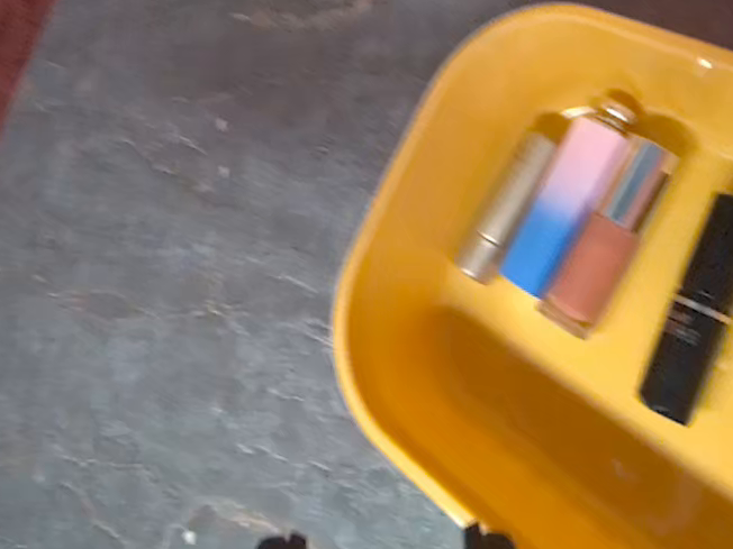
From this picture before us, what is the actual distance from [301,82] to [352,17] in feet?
0.148

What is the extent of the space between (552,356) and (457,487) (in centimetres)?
7.1

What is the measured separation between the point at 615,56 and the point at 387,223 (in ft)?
0.342

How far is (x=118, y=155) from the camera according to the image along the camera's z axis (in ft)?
1.659

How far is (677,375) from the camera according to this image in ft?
0.885

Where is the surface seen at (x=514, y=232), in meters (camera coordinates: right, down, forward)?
(0.062, -0.018, 0.316)

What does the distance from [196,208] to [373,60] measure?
140 mm

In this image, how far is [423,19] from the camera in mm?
380

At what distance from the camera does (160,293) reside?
461mm

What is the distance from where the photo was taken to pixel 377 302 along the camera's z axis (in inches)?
12.21

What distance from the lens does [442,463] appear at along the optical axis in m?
0.286

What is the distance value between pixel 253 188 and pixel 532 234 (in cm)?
18.4

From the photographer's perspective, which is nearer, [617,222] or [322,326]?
[617,222]

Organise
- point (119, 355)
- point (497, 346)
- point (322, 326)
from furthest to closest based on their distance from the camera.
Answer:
1. point (119, 355)
2. point (322, 326)
3. point (497, 346)

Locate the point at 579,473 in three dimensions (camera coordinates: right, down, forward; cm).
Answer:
(8.2, 6.9, 30.3)

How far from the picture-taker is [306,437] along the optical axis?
1.265 feet

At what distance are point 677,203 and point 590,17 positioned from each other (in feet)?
0.265

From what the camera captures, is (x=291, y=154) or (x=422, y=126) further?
(x=291, y=154)

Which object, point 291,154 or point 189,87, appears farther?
point 189,87

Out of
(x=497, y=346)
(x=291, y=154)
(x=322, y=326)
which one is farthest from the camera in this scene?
(x=291, y=154)

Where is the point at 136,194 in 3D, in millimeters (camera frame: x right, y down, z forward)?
(-148, -50, 488)

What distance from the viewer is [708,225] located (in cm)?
27.0

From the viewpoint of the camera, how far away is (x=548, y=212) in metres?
0.303
